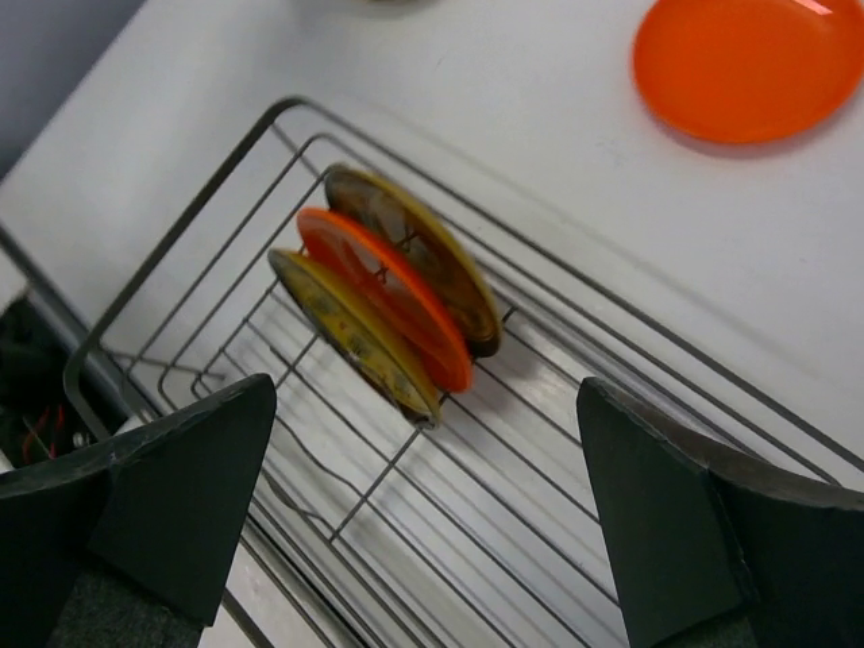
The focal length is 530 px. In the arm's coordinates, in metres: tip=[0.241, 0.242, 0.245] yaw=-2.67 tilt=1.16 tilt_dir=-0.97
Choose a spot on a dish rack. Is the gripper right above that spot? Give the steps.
Dish rack: at (540, 405)
Going straight down, the gripper lands at: (532, 435)
Gap right in the image ≈ 0.007 m
Gap up in the image ≈ 0.020 m
Image right, in the arm's axes = (cos(yaw), sin(yaw)) = (cos(-2.67), sin(-2.67)) = (-0.891, -0.454)
Image up, in the arm's axes = (-sin(yaw), cos(yaw)) = (0.454, -0.891)
Move = gap right * image right + gap up * image up = 0.007 * (-0.891, -0.454) + 0.020 * (0.454, -0.891) = (0.003, -0.021) m
Goal = tip + move = (0.241, 0.242) + (0.003, -0.021) = (0.244, 0.221) m
Length of the move = sqrt(0.003^2 + (-0.021)^2) = 0.021 m
Lined up (within 0.02 m)? 0.021 >= 0.02, so no
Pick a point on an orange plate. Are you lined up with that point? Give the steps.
Orange plate: at (749, 68)
Going straight down, the gripper lands at: (532, 435)
Gap right in the image ≈ 0.165 m
Gap up in the image ≈ 0.253 m
Image right, in the arm's axes = (cos(yaw), sin(yaw)) = (cos(-2.67), sin(-2.67)) = (-0.891, -0.454)
Image up, in the arm's axes = (-sin(yaw), cos(yaw)) = (0.454, -0.891)
Move = gap right * image right + gap up * image up = 0.165 * (-0.891, -0.454) + 0.253 * (0.454, -0.891) = (-0.032, -0.300) m
Goal = tip + move = (0.241, 0.242) + (-0.032, -0.300) = (0.209, -0.058) m
Length of the move = sqrt((-0.032)^2 + (-0.300)^2) = 0.302 m
Lined up (within 0.02 m)? 0.302 >= 0.02, so no
